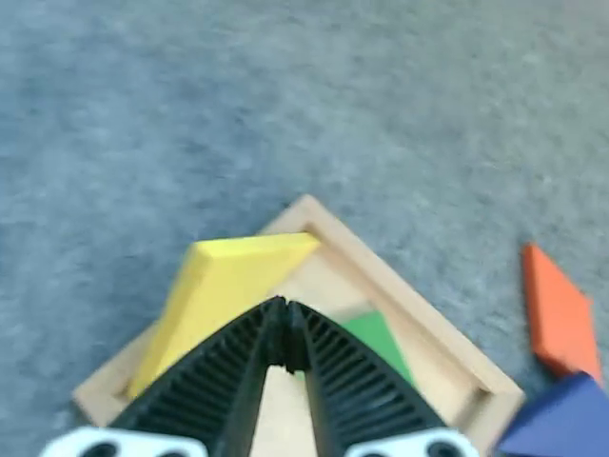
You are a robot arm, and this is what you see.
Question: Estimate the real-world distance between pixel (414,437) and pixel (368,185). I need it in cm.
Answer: 14.7 cm

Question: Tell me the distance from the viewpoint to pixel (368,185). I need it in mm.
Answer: 210 mm

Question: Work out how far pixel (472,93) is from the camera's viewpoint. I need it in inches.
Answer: 9.7 in

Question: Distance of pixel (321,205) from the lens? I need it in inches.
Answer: 7.9 in

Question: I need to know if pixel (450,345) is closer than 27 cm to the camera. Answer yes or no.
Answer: yes

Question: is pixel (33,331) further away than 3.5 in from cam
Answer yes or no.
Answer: yes

